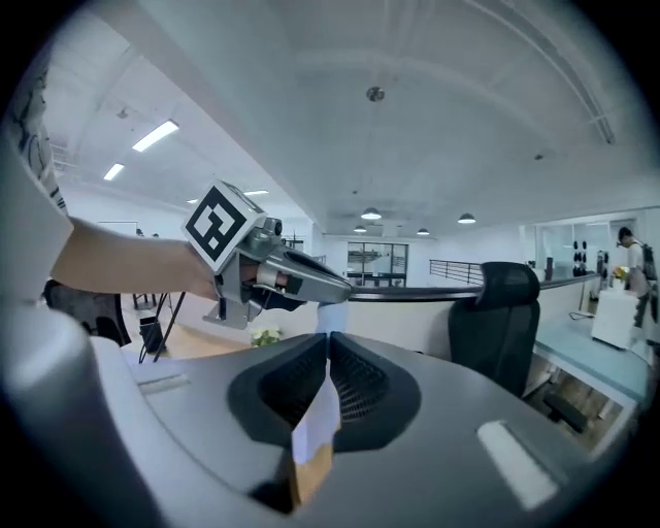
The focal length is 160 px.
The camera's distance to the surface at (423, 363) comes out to 0.06 m.
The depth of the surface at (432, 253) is 6.37 m.
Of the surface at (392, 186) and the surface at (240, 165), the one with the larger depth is the surface at (392, 186).
